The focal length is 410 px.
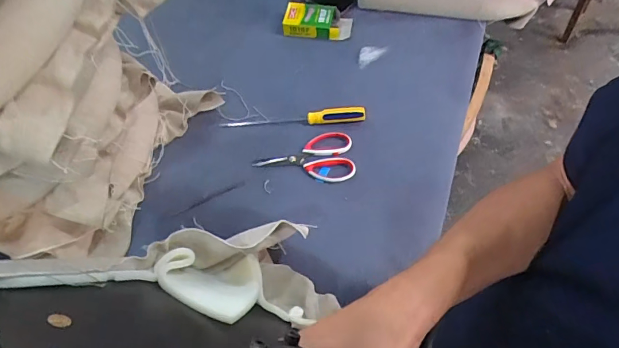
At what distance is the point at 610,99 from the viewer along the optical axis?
1.150 ft

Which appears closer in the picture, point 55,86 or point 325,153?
point 55,86

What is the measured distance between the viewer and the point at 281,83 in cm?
104.5

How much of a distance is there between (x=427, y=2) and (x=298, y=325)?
721mm

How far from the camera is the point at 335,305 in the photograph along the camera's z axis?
2.051ft

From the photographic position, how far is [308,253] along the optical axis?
2.239 feet

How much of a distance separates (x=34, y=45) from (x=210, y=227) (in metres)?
0.384

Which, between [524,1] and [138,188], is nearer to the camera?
[138,188]

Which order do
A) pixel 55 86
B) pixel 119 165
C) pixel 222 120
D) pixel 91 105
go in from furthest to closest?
pixel 222 120, pixel 119 165, pixel 91 105, pixel 55 86

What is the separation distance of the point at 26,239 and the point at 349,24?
758 millimetres

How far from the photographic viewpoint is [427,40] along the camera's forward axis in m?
0.895

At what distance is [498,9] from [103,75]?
0.808 m

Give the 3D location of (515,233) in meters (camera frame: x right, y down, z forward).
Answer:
(0.161, 0.046, 0.326)

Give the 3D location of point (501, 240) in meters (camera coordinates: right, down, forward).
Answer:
(0.146, 0.051, 0.317)

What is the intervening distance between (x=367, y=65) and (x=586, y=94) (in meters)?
0.949

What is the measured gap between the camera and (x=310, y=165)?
77.3 centimetres

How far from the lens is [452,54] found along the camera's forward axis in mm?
886

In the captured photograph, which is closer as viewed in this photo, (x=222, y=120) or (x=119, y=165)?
(x=119, y=165)

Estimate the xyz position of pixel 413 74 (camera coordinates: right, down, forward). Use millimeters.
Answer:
(223, -214, 889)

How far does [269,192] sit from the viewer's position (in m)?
0.761

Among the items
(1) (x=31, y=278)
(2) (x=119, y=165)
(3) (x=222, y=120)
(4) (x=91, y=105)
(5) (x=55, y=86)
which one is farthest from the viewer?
(3) (x=222, y=120)

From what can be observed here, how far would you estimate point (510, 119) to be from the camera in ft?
5.365

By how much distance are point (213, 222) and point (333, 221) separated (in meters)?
0.214
